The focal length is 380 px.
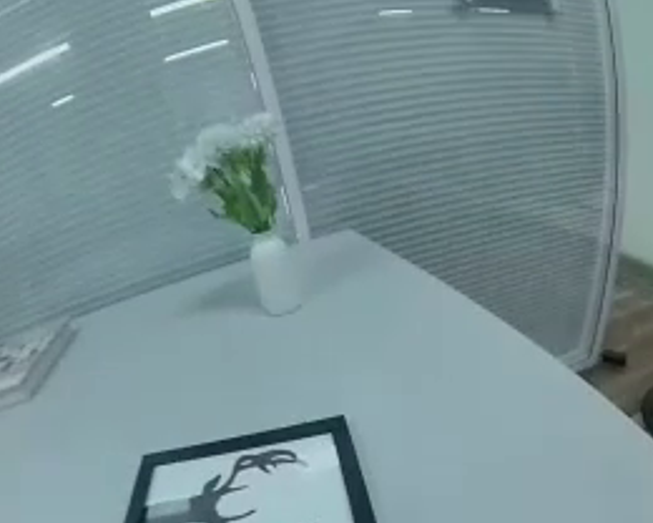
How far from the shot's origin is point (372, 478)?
0.890 ft

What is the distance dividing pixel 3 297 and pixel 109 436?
658mm

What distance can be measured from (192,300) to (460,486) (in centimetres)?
59.7

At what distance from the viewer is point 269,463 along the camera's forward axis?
0.295 m

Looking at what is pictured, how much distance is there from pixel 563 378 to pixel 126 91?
87.9cm

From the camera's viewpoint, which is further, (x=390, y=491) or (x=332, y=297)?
(x=332, y=297)

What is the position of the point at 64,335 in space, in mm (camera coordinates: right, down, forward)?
(-525, 126, 638)

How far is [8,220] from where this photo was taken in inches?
27.33

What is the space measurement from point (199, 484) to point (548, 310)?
1.314m

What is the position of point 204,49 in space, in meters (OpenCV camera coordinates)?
(-0.228, -0.456, 0.765)

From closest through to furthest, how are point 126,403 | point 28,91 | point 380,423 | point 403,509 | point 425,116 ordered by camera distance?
point 403,509
point 380,423
point 126,403
point 28,91
point 425,116

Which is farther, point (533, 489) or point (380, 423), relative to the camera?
point (380, 423)

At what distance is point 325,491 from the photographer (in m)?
0.262

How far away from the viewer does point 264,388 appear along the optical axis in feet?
1.327

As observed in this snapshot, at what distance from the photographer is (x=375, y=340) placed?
0.465 meters

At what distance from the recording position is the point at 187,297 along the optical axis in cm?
72.8

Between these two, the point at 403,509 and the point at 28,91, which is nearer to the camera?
the point at 403,509

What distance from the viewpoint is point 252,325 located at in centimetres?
56.1

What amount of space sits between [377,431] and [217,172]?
1.227 feet

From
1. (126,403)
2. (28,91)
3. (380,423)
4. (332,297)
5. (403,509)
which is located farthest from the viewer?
(28,91)

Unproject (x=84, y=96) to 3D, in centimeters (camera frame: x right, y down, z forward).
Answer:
(-47.9, -37.9, 70.6)

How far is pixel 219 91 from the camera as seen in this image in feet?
2.614

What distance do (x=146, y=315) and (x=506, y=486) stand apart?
660 millimetres
